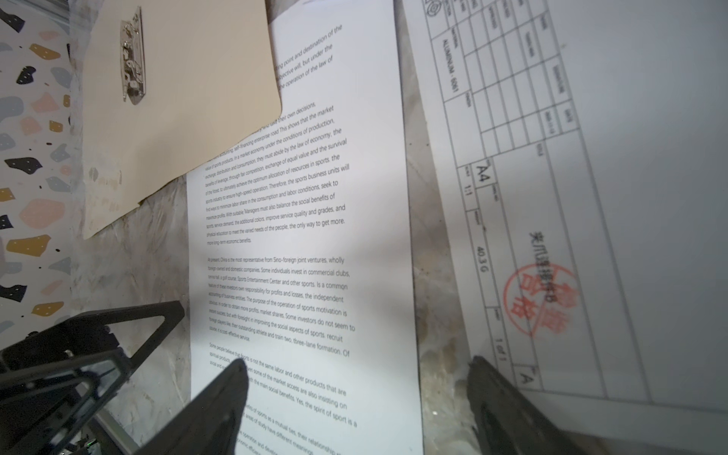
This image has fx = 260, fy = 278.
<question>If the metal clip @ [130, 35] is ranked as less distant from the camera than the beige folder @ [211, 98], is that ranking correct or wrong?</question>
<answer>Wrong</answer>
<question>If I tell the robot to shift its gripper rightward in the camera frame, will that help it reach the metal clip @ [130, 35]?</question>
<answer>No</answer>
